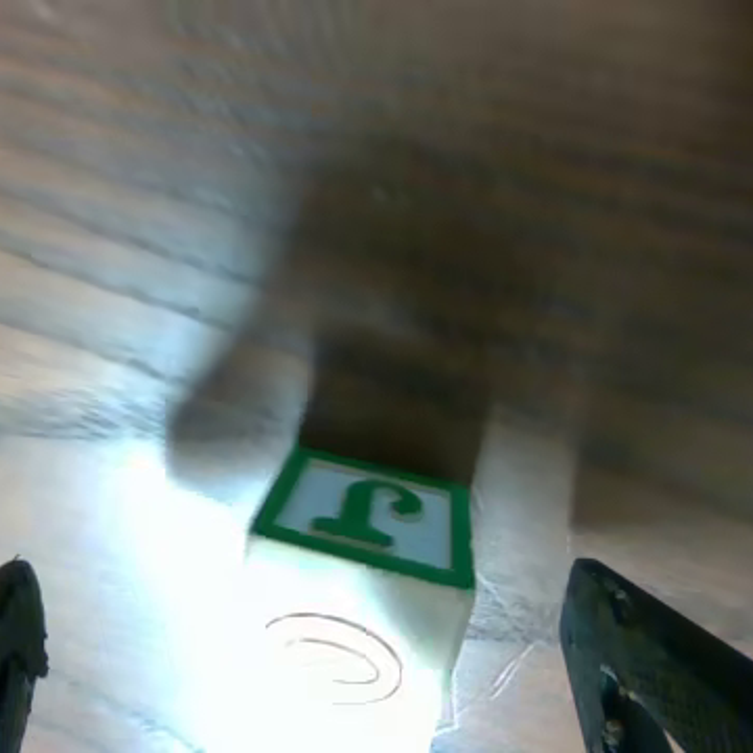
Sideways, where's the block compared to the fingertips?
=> 0.3 inches to the right
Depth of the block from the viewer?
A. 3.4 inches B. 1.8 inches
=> A
